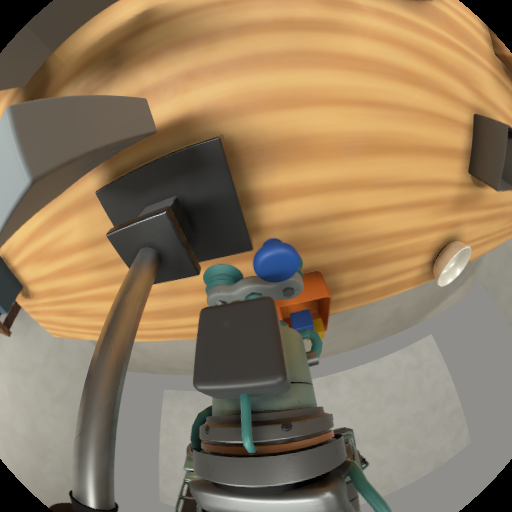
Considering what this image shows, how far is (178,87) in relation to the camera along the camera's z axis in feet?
0.404

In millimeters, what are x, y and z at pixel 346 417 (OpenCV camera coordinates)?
(1812, 3233, 2703)

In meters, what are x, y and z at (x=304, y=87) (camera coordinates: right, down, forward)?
(0.045, -0.156, 0.131)

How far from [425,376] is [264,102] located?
5.361 meters

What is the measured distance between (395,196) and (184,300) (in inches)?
13.95

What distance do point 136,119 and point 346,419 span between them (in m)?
4.627

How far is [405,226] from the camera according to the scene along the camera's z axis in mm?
240

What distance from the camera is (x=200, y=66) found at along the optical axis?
0.368 feet

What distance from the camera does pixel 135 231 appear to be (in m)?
0.120

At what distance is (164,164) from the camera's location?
0.142m

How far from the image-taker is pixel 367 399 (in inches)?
111.94

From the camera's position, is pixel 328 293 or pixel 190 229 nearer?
pixel 190 229

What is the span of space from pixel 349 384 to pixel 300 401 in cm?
458.9

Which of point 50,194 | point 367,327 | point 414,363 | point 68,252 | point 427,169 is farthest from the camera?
point 414,363

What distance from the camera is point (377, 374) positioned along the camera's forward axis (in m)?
3.174

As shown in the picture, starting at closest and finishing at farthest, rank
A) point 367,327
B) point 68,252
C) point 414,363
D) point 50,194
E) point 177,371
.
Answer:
point 50,194, point 68,252, point 367,327, point 177,371, point 414,363

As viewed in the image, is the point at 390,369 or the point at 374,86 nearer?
the point at 374,86

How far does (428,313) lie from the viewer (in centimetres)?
232.2

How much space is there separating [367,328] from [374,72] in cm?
270.6

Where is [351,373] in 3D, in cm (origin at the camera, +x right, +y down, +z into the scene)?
(207.9, 255.8, 340.4)

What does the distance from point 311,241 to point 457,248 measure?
308 millimetres

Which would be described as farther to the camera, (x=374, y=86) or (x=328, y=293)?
(x=328, y=293)

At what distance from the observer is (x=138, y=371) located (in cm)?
291.7
